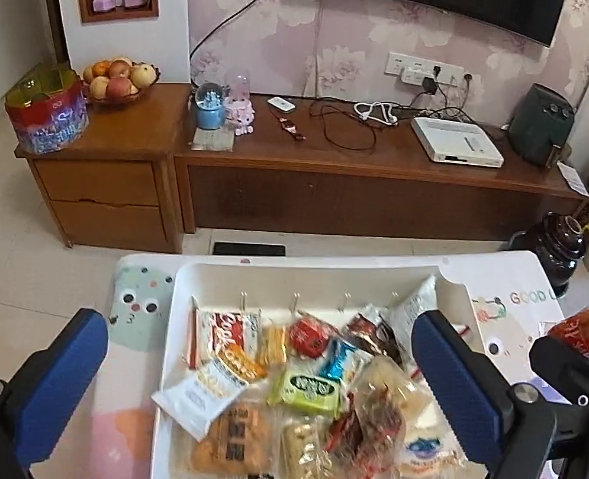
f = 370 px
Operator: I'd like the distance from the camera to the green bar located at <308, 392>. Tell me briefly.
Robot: 12.9 inches.
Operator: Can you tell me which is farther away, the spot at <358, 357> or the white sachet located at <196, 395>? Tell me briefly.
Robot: The spot at <358, 357> is further.
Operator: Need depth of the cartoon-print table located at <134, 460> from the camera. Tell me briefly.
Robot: Its depth is about 11.6 inches.
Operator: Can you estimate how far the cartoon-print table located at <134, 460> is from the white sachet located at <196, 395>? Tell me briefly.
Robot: 4.9 inches
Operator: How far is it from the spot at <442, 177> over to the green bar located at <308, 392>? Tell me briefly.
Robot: I'd say 40.0 inches.
